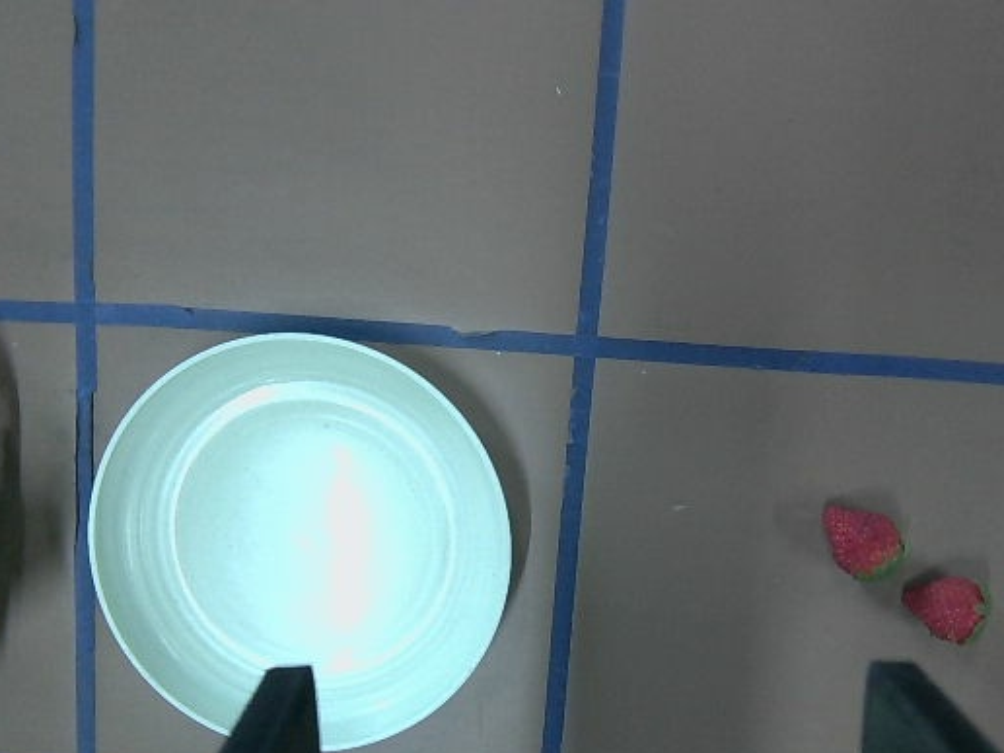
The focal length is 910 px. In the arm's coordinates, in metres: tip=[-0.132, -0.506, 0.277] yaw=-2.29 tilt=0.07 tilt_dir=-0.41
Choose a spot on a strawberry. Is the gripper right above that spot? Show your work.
Strawberry: at (864, 539)
Spot straight below the gripper: (574, 467)
Offset right in the picture: about 0.128 m
Offset up in the picture: about -0.030 m
Picture right, in the arm's axes = (cos(yaw), sin(yaw)) = (cos(-2.29), sin(-2.29)) = (-0.659, -0.752)
Picture up, in the arm's axes = (-sin(yaw), cos(yaw)) = (0.752, -0.659)
Move = offset right * picture right + offset up * picture up = 0.128 * (-0.659, -0.752) + (-0.030) * (0.752, -0.659) = (-0.107, -0.076) m
Goal = tip + move = (-0.132, -0.506) + (-0.107, -0.076) = (-0.239, -0.582) m
Distance to move = sqrt((-0.107)^2 + (-0.076)^2) = 0.131 m
Lined up (within 0.02 m)? 0.131 >= 0.02, so no
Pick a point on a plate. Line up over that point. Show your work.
Plate: at (298, 510)
Spot straight below the gripper: (574, 467)
Offset right in the picture: about -0.131 m
Offset up in the picture: about -0.019 m
Picture right, in the arm's axes = (cos(yaw), sin(yaw)) = (cos(-2.29), sin(-2.29)) = (-0.659, -0.752)
Picture up, in the arm's axes = (-sin(yaw), cos(yaw)) = (0.752, -0.659)
Move = offset right * picture right + offset up * picture up = -0.131 * (-0.659, -0.752) + (-0.019) * (0.752, -0.659) = (0.072, 0.111) m
Goal = tip + move = (-0.132, -0.506) + (0.072, 0.111) = (-0.060, -0.395) m
Distance to move = sqrt(0.072^2 + 0.111^2) = 0.132 m
Already lined up (within 0.02 m)? 0.132 >= 0.02, so no
